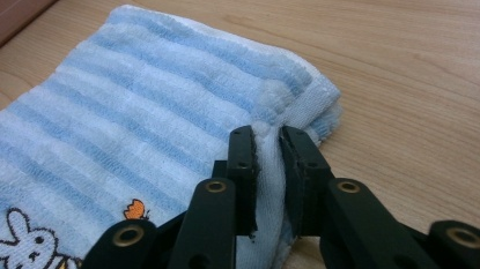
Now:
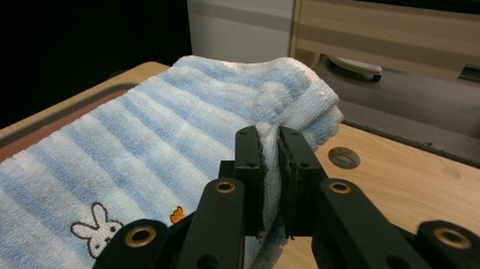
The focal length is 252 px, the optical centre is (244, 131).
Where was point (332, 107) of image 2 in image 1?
moved
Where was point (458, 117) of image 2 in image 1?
out of view
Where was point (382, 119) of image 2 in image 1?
out of view
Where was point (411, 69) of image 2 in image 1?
out of view
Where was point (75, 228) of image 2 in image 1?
out of view
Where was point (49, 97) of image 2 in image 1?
out of view
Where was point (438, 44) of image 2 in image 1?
out of view
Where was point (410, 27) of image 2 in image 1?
out of view
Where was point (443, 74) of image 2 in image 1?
out of view
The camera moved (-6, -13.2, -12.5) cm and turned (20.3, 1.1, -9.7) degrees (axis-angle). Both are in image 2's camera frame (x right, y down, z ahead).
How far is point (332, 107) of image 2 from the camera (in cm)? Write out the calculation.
Same point in image 1: it moved, so can't triangulate
Estimated depth ≈ 13.1 cm
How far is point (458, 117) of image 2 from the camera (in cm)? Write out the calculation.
Same point in image 1: out of view, so can't triangulate
Estimated depth ≈ 141.1 cm
